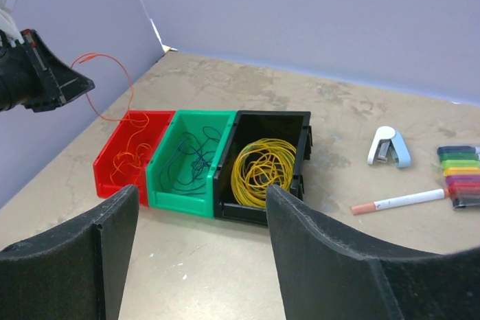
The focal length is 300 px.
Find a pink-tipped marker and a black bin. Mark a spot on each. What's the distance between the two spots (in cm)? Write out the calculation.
Pink-tipped marker: at (436, 194), depth ≈ 39.3 cm
Black bin: at (258, 124), depth ≈ 50.5 cm
Gap across the image ≈ 24.3 cm
Depth gap = 50.5 − 39.3 = 11.2 cm
Straight-line distance = √(gap across the image² + depth gap²) = √(24.3² + 11.2²) = 26.8 cm
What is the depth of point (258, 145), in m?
0.50
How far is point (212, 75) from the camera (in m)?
0.74
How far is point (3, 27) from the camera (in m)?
0.34
